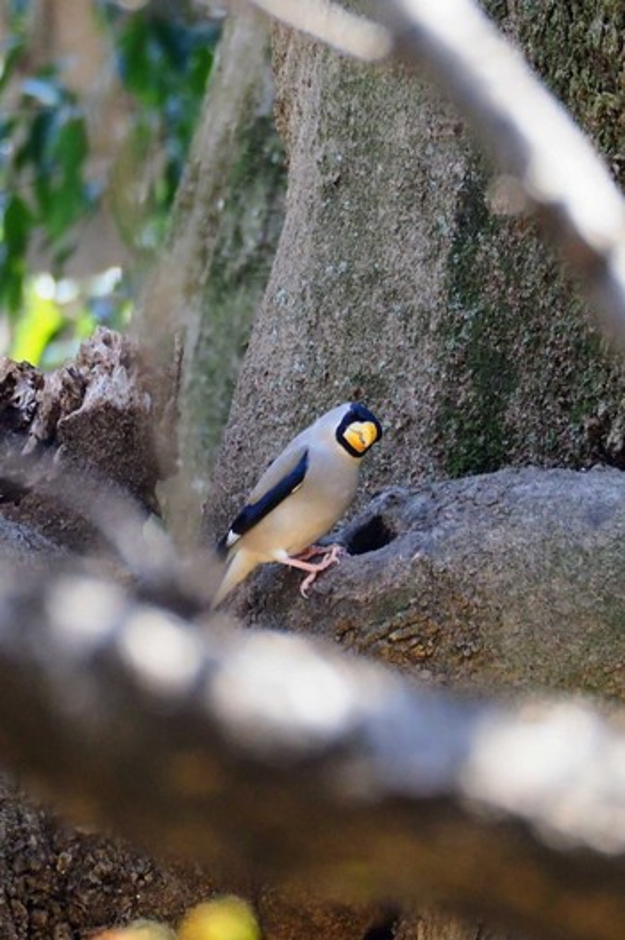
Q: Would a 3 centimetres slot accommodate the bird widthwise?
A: No
